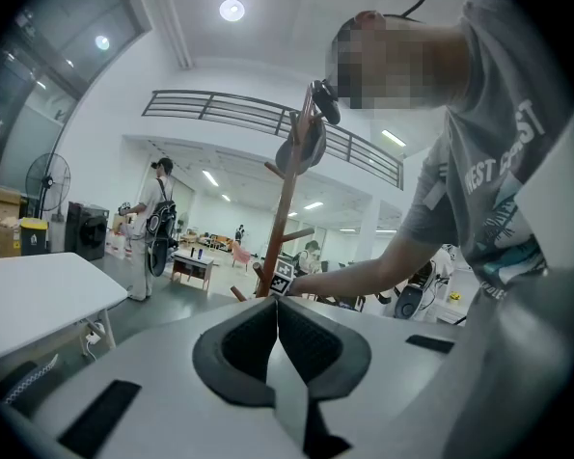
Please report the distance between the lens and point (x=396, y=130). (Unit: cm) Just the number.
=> 337.5
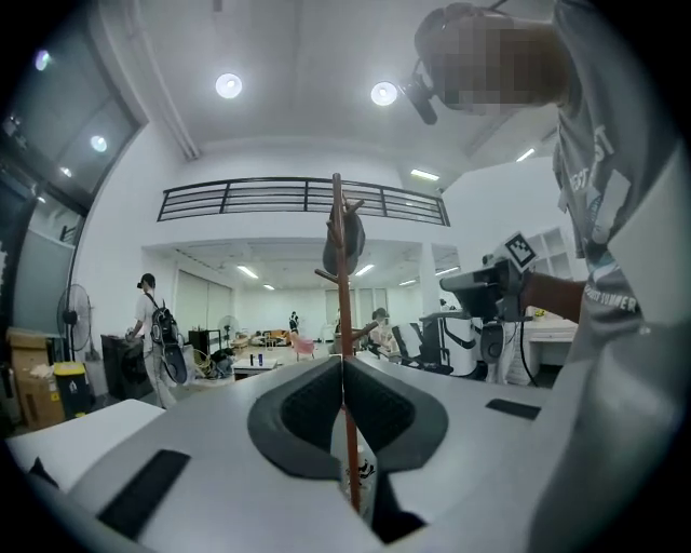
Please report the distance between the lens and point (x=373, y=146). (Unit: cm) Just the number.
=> 327.5
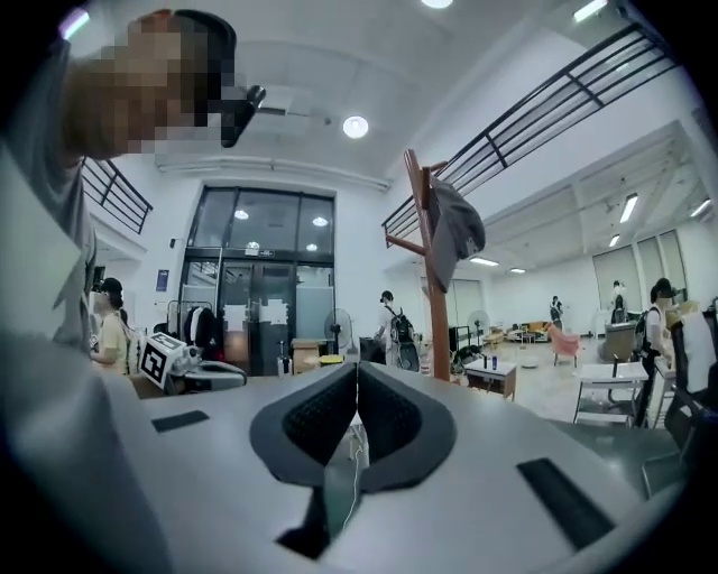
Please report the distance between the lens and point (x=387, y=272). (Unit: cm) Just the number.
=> 413.2
